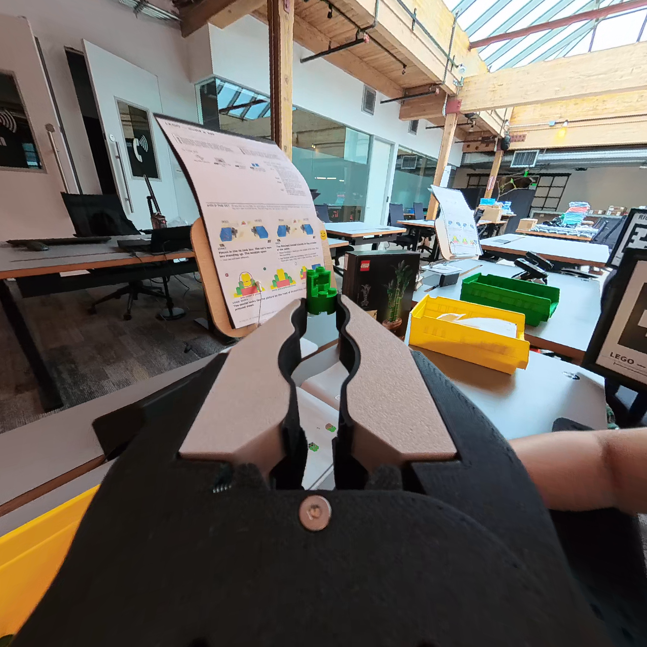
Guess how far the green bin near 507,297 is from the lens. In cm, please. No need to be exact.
Roughly 96 centimeters from the viewpoint.
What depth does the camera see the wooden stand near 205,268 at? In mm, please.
It's about 490 millimeters away.
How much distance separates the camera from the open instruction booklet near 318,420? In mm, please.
Its depth is about 503 millimeters.
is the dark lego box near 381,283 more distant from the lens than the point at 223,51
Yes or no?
no
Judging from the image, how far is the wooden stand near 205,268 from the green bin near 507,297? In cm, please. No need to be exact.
It comes to 98 centimeters.
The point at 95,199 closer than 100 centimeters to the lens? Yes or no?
no
